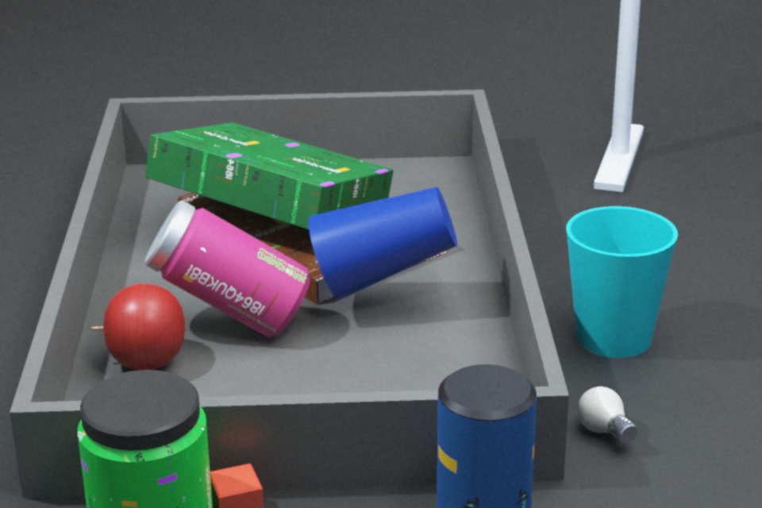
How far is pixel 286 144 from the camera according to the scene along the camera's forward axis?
4.832 ft

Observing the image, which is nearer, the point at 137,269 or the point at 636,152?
the point at 137,269

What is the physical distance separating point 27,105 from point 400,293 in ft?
2.112

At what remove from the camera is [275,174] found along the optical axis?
1350mm

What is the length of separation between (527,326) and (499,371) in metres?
0.187

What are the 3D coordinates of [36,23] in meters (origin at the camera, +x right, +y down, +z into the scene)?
(-0.470, -0.315, 2.047)

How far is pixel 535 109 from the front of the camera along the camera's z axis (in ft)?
5.767

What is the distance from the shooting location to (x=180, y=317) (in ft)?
4.040

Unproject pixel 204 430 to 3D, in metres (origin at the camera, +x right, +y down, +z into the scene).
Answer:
(-0.119, 0.119, 1.010)

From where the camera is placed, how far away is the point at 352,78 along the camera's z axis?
72.84 inches

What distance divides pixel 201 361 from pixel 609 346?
1.128 feet

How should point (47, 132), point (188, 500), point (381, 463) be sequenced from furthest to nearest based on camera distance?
point (47, 132) > point (381, 463) > point (188, 500)

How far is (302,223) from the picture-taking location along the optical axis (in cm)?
134.4

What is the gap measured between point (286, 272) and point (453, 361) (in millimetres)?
160

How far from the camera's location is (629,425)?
3.713ft

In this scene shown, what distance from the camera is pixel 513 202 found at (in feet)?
4.471

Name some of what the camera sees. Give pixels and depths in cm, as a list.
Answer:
- cup [379,239]: 127.2 cm
- jar [144,443]: 97.4 cm

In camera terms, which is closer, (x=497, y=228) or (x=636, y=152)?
(x=497, y=228)
